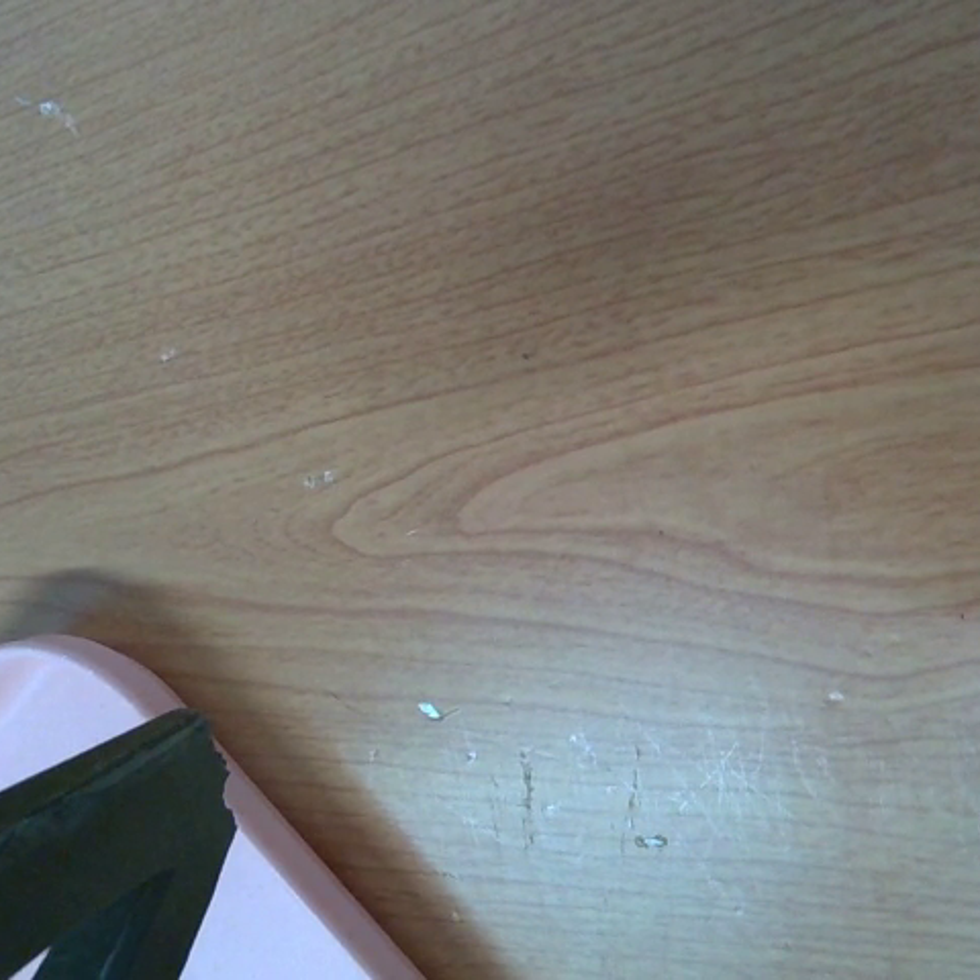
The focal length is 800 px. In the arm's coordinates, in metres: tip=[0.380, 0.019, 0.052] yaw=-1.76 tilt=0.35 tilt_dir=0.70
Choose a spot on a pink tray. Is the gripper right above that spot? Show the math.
Pink tray: at (41, 699)
Spot straight below the gripper: (682, 637)
Gap right in the image ≈ -0.142 m
Gap up in the image ≈ -0.031 m
Image right, in the arm's axes = (cos(yaw), sin(yaw)) = (cos(-1.76), sin(-1.76)) = (-0.188, -0.982)
Image up, in the arm's axes = (-sin(yaw), cos(yaw)) = (0.982, -0.188)
Move = gap right × image right + gap up × image up = -0.142 × (-0.188, -0.982) + (-0.031) × (0.982, -0.188) = (-0.004, 0.145) m
Goal = tip + move = (0.380, 0.019) + (-0.004, 0.145) = (0.376, 0.164) m
Distance to move = √((-0.004)² + 0.145²) = 0.145 m
Lined up (within 0.02 m)? 0.145 ≥ 0.02, so no
